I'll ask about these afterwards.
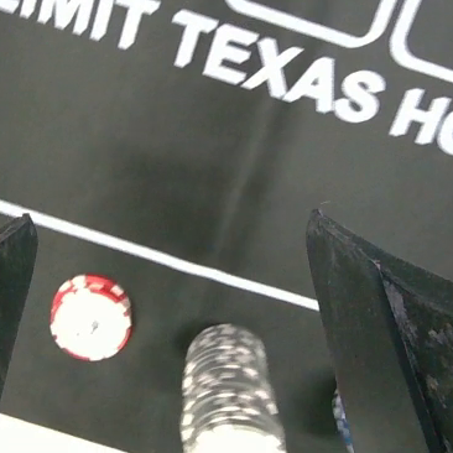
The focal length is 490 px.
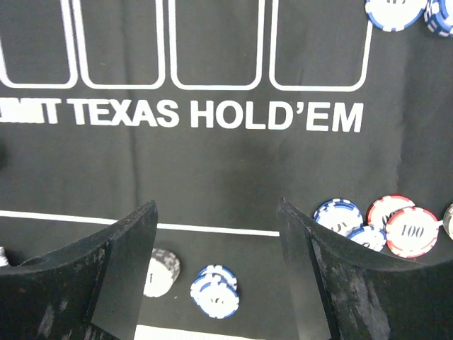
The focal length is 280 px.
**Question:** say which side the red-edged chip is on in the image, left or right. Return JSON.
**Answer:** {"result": "right"}

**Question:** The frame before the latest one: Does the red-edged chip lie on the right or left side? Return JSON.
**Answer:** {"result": "left"}

